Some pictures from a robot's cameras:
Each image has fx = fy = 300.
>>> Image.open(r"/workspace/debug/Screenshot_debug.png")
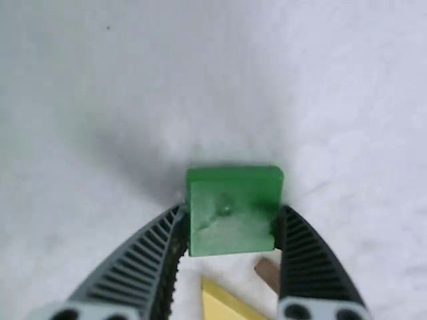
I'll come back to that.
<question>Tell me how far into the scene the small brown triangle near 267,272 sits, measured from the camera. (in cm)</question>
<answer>approximately 12.6 centimeters</answer>
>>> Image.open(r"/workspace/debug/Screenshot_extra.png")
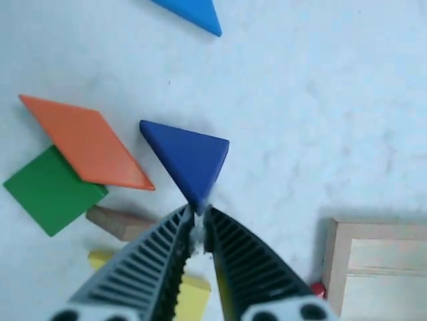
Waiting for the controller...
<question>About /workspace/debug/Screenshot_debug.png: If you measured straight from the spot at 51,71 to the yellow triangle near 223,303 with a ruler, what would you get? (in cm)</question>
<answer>approximately 11.1 centimeters</answer>
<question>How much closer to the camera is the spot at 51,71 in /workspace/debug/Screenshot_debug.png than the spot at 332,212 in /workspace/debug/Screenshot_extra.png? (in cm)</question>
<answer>7.5 centimeters</answer>
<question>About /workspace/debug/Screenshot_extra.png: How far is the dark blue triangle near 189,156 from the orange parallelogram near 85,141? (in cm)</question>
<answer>approximately 4.9 centimeters</answer>
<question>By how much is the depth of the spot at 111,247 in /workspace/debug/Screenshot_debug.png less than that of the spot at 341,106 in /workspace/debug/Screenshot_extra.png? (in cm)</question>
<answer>3.7 centimeters</answer>
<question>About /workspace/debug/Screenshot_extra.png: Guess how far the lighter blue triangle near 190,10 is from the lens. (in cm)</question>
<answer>approximately 14.0 centimeters</answer>
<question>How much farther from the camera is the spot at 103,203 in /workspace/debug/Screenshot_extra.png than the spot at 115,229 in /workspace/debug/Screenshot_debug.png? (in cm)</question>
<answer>3.8 centimeters</answer>
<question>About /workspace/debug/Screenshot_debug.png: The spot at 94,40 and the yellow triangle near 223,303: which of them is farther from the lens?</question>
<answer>the yellow triangle near 223,303</answer>
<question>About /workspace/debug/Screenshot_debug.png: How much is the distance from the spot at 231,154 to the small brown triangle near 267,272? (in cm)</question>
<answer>approximately 5.5 centimeters</answer>
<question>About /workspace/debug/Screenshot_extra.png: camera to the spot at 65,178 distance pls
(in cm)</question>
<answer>approximately 14.6 centimeters</answer>
